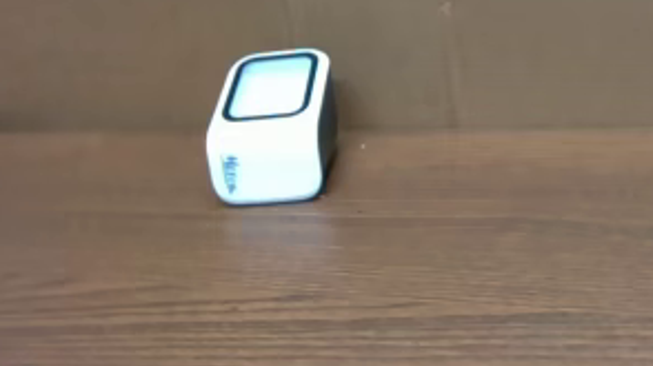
**Question:** how far apart pixel (92, 265) and pixel (323, 214)
a. 0.170 m
b. 0.250 m
**Answer:** a

**Question:** Looking at this photo, what's the depth of pixel (323, 214)?
a. 0.553 m
b. 0.278 m
**Answer:** a

**Question:** Pick the nearer of pixel (529, 253) and pixel (318, 9).
a. pixel (529, 253)
b. pixel (318, 9)
**Answer:** a

**Question:** which is nearer, pixel (549, 333) or pixel (316, 287)
a. pixel (316, 287)
b. pixel (549, 333)
**Answer:** b

**Question:** Which is nearer in depth, pixel (92, 265) or pixel (645, 349)?
a. pixel (645, 349)
b. pixel (92, 265)
**Answer:** a

